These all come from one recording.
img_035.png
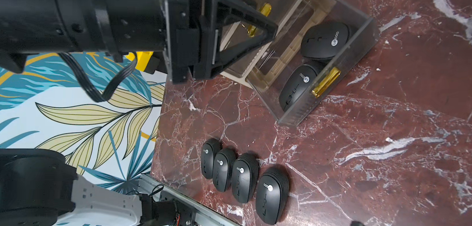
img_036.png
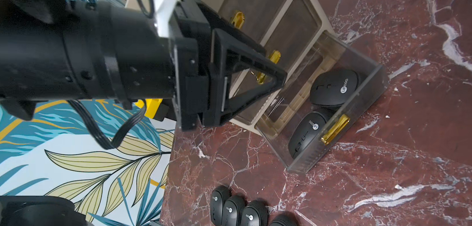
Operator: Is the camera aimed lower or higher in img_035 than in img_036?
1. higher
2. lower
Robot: 2
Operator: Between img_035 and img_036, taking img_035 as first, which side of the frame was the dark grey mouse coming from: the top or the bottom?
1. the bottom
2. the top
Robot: 2
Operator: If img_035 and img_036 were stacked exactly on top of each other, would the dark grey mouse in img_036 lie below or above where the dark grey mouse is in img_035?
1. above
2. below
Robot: 2
